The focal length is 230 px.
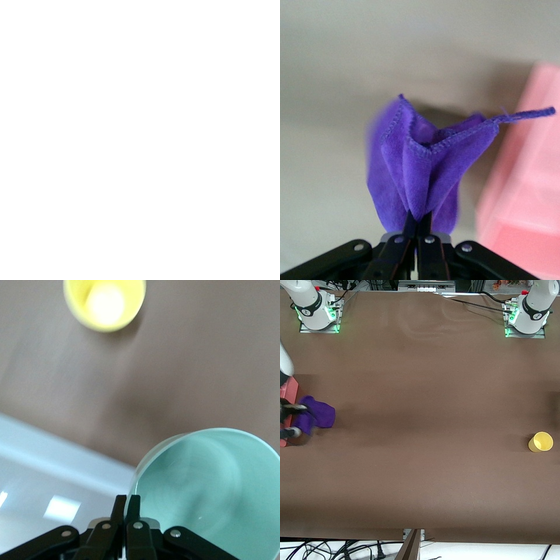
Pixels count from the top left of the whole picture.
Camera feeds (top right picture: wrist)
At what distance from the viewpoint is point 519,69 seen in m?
0.31

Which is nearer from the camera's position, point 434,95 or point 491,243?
point 434,95

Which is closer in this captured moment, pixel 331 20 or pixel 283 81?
pixel 331 20

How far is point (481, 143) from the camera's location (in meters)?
0.18

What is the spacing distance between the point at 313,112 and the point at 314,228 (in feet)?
0.93

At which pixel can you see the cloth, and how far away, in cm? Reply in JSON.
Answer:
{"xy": [423, 169], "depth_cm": 16.1}

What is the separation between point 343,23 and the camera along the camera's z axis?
312 millimetres

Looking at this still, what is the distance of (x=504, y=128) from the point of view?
0.35 m

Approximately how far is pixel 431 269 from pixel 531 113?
245mm

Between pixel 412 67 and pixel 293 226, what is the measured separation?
450mm

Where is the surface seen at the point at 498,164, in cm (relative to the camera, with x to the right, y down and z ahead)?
(13.5, 4.2, 37.9)

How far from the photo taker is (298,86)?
36.5 cm

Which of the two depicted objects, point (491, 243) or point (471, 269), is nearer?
point (471, 269)

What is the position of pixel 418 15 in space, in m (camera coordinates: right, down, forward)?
(-0.002, -0.163, 0.294)

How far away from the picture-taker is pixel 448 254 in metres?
0.11

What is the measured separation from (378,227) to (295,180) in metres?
0.19

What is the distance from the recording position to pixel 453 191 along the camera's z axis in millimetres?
190

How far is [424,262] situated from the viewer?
0.09 meters
